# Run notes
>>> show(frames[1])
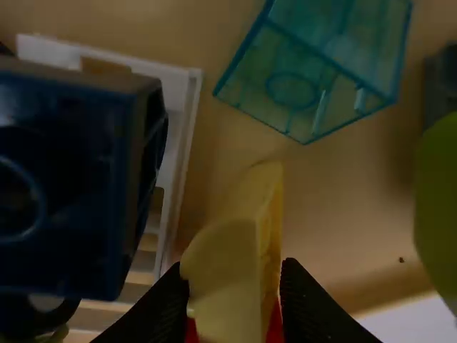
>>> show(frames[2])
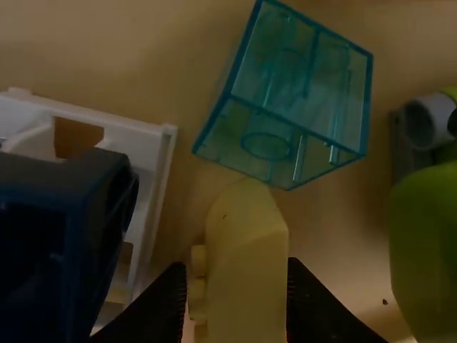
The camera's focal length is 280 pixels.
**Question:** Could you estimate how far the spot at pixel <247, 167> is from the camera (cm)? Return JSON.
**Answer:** {"value_cm": 8.2}

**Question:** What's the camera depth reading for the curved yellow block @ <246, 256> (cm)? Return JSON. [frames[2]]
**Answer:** {"value_cm": 6.7}

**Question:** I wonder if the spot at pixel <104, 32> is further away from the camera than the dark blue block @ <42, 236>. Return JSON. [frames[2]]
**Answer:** {"value": true}

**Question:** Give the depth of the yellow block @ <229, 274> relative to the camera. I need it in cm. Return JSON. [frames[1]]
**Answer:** {"value_cm": 6.8}

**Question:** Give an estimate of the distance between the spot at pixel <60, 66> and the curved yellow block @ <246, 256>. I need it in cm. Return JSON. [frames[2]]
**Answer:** {"value_cm": 7.0}

